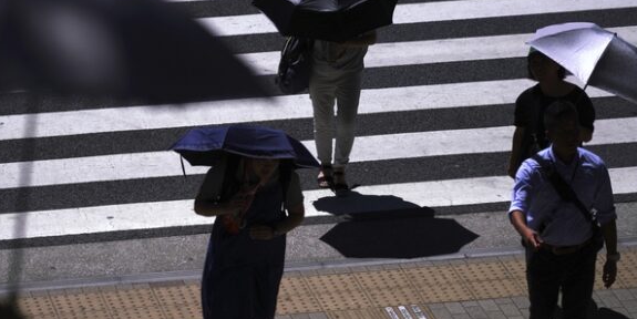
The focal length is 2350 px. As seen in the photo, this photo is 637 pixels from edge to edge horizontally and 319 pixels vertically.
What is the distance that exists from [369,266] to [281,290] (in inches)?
37.3

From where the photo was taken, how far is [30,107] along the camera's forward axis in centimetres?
684

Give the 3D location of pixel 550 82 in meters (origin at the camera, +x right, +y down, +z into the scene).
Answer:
(1.45, -0.48, 14.72)

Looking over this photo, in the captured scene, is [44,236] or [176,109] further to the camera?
[44,236]

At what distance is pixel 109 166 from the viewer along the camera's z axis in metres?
19.2

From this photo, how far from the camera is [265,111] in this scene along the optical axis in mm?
20394

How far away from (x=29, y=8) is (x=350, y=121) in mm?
12323

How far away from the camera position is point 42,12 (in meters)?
6.18

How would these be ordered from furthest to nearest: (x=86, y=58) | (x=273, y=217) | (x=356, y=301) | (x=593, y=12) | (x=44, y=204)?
(x=593, y=12) > (x=44, y=204) > (x=356, y=301) > (x=273, y=217) > (x=86, y=58)

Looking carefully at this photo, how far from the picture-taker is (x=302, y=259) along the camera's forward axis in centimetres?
1686

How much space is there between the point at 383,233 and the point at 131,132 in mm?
3255

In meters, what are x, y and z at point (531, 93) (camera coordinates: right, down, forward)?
(1.35, -0.42, 14.95)

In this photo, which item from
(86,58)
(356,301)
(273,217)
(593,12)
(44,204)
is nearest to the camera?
(86,58)

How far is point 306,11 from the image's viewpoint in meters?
16.5

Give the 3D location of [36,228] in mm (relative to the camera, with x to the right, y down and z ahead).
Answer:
(-2130, 522, 17719)

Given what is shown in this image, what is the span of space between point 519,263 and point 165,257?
2.54m

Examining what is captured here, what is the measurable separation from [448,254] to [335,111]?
383cm

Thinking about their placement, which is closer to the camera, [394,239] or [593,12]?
[394,239]

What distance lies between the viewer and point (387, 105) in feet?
68.0

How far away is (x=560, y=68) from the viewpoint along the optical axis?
14736 millimetres

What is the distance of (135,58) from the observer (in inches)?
242

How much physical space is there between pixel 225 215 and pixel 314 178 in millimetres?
6130

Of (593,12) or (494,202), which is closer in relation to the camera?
(494,202)
